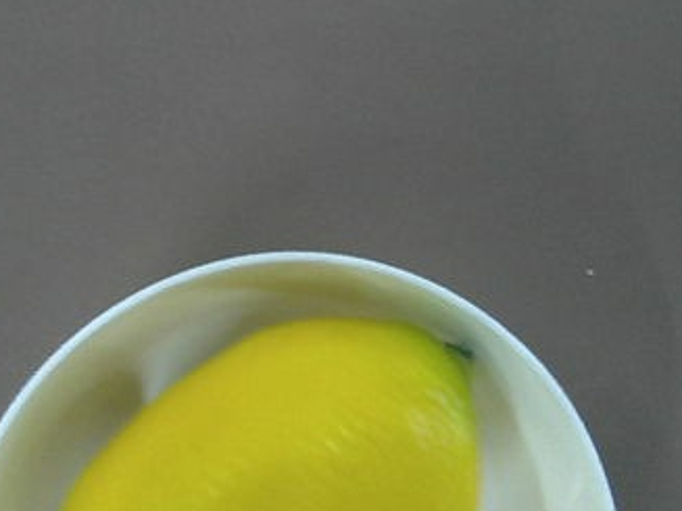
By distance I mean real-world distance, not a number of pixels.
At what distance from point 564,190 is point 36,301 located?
0.125 meters

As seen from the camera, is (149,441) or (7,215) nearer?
(149,441)

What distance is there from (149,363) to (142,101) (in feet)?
0.200

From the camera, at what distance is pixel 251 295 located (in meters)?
0.199

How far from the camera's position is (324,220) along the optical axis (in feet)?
0.736

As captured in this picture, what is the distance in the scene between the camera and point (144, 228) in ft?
0.721

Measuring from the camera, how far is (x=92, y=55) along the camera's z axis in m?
0.217

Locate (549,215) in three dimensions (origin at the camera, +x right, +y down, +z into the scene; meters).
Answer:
(0.049, -0.009, 0.230)

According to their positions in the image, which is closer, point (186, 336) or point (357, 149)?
point (186, 336)

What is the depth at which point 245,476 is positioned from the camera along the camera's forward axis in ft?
0.611

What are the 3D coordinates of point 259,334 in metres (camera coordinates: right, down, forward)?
(-0.017, 0.016, 0.204)

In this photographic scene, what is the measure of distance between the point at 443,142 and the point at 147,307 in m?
0.082

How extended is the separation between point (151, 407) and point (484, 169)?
0.093 meters

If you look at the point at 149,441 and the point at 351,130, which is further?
the point at 351,130

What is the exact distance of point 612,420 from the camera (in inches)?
9.18

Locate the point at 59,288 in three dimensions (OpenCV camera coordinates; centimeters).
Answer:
(-6.4, 0.8, 21.8)

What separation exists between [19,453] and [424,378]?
8.0cm

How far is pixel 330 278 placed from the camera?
0.643ft

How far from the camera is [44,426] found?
18.8cm

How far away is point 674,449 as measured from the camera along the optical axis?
0.235m
